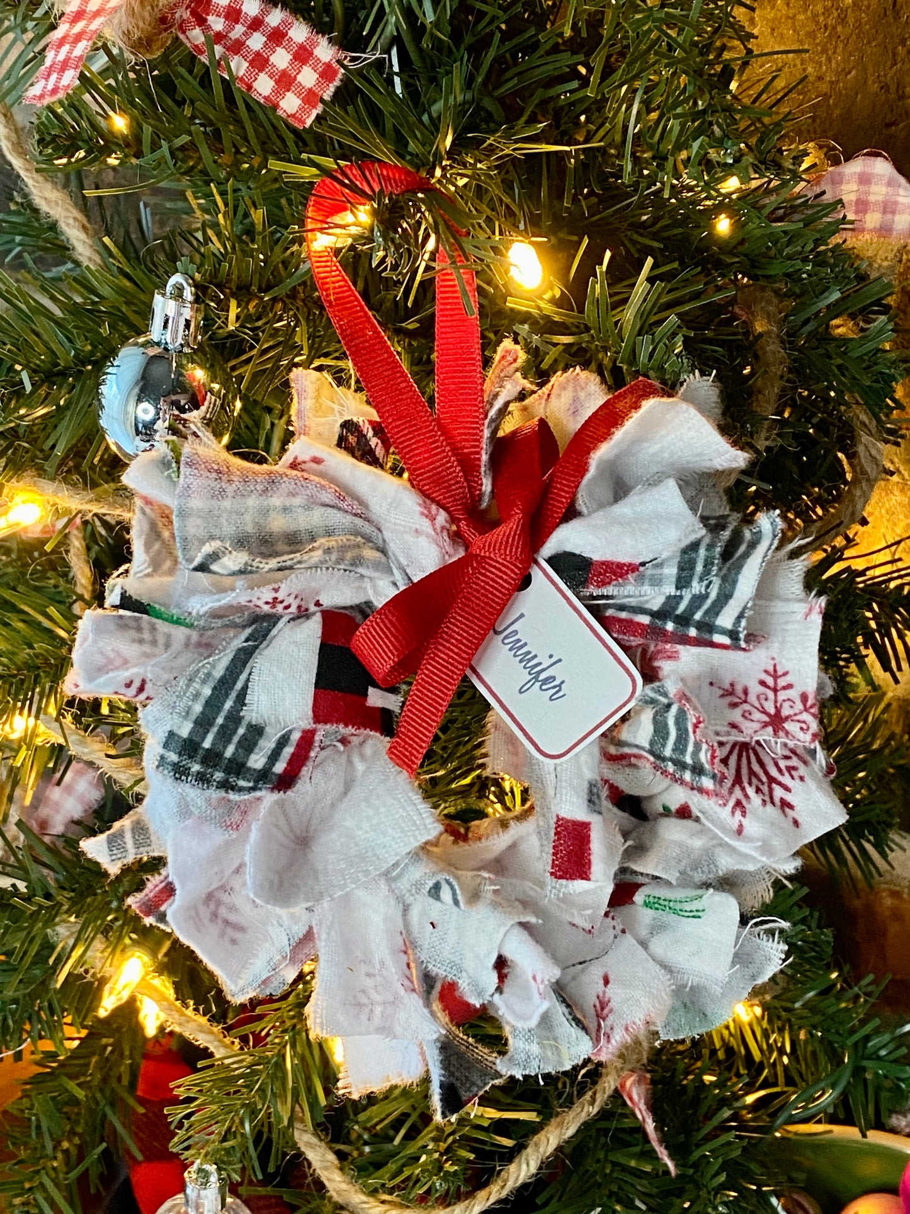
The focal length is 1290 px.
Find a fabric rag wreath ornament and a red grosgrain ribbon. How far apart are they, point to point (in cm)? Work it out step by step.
Fabric rag wreath ornament: at (337, 768), depth ≈ 27.5 cm
Red grosgrain ribbon: at (446, 467), depth ≈ 27.6 cm
Difference in the image plane ≈ 6.9 cm
Depth difference = 27.6 - 27.5 = 0.1 cm
Total distance = √(difference in the image plane² + depth difference²) = √(6.9² + 0.1²) = 6.9 cm
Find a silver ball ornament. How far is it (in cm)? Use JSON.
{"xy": [157, 377], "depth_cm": 28.8}
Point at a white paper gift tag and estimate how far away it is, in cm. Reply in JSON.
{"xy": [552, 668], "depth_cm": 26.7}
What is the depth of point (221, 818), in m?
0.27
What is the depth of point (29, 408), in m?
0.31
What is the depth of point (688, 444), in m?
0.27
